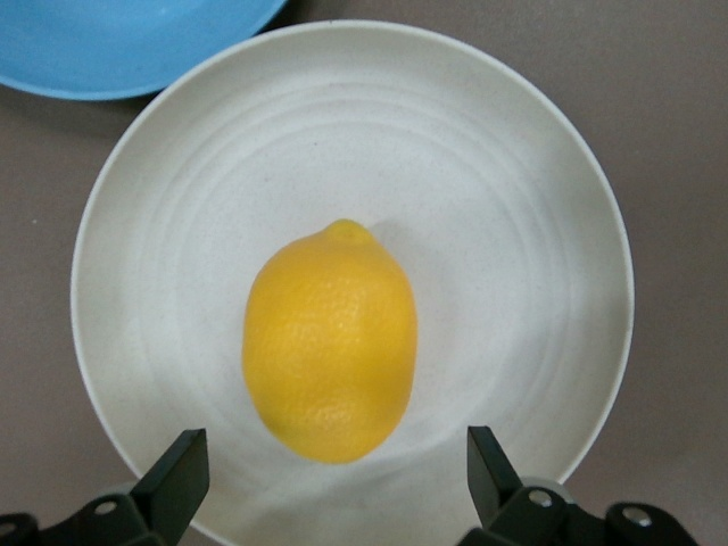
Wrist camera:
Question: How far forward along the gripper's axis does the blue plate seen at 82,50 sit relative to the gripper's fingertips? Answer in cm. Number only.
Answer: 3.7

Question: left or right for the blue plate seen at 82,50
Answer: left

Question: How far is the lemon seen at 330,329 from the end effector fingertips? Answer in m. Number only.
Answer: 0.052

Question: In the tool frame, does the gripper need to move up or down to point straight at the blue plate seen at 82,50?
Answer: up

